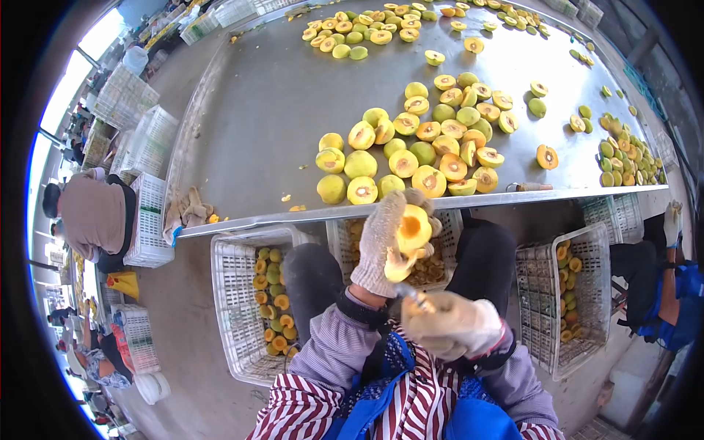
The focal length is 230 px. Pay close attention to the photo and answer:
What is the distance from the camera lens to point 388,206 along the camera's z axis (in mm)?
267

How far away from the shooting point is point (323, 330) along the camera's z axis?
0.849 feet

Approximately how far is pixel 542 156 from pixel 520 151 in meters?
0.064

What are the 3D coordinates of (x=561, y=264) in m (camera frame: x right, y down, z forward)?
(0.851, 0.188, 0.717)

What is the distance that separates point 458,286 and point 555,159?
1.353 ft

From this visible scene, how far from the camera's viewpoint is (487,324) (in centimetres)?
21.2

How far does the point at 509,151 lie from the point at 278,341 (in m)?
1.036

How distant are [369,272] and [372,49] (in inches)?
27.23

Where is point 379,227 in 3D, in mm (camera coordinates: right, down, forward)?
(11, 7, 260)

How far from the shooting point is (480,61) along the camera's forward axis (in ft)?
1.725

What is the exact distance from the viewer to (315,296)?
1.255 ft

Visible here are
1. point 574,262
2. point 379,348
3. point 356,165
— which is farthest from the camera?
point 574,262

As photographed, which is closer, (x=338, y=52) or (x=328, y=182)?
(x=328, y=182)

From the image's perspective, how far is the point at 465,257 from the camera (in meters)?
0.453

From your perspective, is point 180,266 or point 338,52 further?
point 180,266

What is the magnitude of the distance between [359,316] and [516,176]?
47.4 cm

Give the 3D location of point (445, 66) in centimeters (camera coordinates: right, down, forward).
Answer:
(22.5, -46.2, 52.6)

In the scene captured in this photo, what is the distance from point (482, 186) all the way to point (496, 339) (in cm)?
32.1

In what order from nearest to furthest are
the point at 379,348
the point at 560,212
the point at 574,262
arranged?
the point at 379,348 < the point at 574,262 < the point at 560,212

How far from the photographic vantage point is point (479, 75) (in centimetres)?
51.3

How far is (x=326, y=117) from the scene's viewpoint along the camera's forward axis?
52.1 cm

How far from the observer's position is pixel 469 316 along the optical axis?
8.28 inches

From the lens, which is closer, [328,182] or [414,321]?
[414,321]
